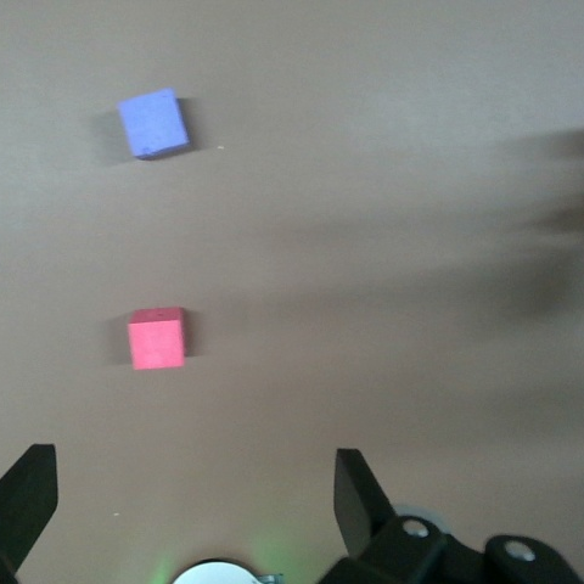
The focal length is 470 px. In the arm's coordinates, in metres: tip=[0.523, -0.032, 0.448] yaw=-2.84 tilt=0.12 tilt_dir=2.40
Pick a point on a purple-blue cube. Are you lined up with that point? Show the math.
Purple-blue cube: at (152, 122)
Going straight down, the gripper lands at: (196, 278)
Gap right in the picture ≈ -0.041 m
Gap up in the picture ≈ 0.182 m
Picture right, in the arm's axes = (cos(yaw), sin(yaw)) = (cos(-2.84), sin(-2.84)) = (-0.955, -0.297)
Picture up, in the arm's axes = (-sin(yaw), cos(yaw)) = (0.297, -0.955)
Move = gap right * picture right + gap up * picture up = -0.041 * (-0.955, -0.297) + 0.182 * (0.297, -0.955) = (0.093, -0.162) m
Target = tip + move = (0.523, -0.032) + (0.093, -0.162) = (0.616, -0.194) m
Distance to move = sqrt(0.093^2 + (-0.162)^2) = 0.187 m
Lined up (within 0.02 m)? 0.187 >= 0.02, so no
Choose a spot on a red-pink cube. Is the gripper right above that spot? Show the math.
Red-pink cube: at (158, 340)
Going straight down, the gripper lands at: (196, 278)
Gap right in the picture ≈ -0.047 m
Gap up in the picture ≈ -0.065 m
Picture right, in the arm's axes = (cos(yaw), sin(yaw)) = (cos(-2.84), sin(-2.84)) = (-0.955, -0.297)
Picture up, in the arm's axes = (-sin(yaw), cos(yaw)) = (0.297, -0.955)
Move = gap right * picture right + gap up * picture up = -0.047 * (-0.955, -0.297) + (-0.065) * (0.297, -0.955) = (0.026, 0.076) m
Target = tip + move = (0.523, -0.032) + (0.026, 0.076) = (0.549, 0.044) m
Distance to move = sqrt(0.026^2 + 0.076^2) = 0.080 m
Lined up (within 0.02 m)? 0.080 >= 0.02, so no
